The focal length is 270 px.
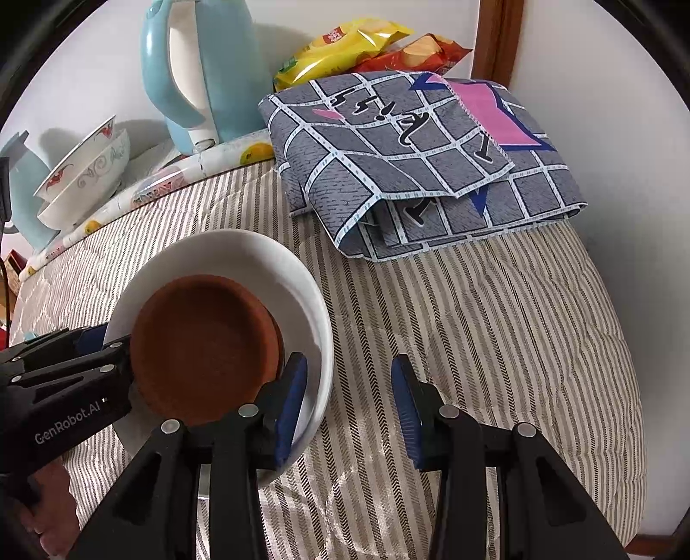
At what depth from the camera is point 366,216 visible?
174 mm

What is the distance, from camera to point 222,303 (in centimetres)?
11.6

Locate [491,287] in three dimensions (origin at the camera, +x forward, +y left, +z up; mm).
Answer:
(166, -98, 4)

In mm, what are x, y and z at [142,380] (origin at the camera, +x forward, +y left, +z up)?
(87, 93, -38)

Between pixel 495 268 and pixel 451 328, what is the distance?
0.063m

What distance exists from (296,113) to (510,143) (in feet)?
0.604

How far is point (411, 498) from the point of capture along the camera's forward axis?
11.0cm

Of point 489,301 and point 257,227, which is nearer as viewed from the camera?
point 489,301

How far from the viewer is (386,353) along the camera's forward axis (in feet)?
0.490

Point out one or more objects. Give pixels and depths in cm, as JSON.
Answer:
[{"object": "folded grey checked cloth", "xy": [413, 155], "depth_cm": 17.6}, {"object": "brown clay dish", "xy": [202, 348], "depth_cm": 11.1}, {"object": "white bowl", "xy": [258, 263], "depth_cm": 12.4}]

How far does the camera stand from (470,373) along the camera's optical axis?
141mm

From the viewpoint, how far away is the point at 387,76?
17.5 cm

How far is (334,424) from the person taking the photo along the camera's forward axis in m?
0.132

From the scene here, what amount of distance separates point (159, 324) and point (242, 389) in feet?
0.165

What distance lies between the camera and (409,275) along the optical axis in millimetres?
171

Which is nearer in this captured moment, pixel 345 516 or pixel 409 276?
pixel 345 516

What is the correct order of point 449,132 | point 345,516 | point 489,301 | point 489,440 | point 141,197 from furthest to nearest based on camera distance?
point 141,197 → point 449,132 → point 489,301 → point 345,516 → point 489,440

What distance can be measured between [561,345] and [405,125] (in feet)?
0.683
